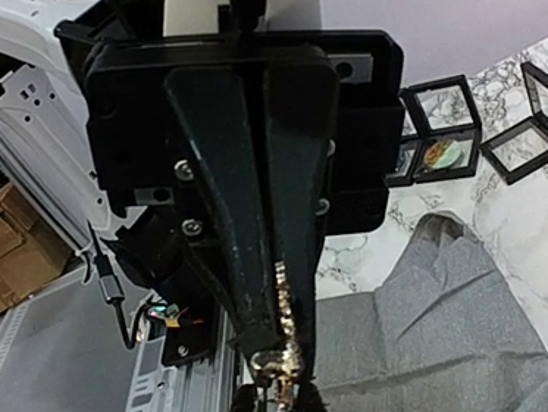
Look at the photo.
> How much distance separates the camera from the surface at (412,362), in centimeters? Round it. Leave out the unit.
31
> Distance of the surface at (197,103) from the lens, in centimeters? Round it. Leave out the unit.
12
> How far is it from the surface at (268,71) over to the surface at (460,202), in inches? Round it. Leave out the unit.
15
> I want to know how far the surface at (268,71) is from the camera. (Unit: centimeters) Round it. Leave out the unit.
13
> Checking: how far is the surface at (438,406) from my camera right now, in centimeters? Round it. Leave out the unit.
29
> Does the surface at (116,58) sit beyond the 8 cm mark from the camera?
Yes
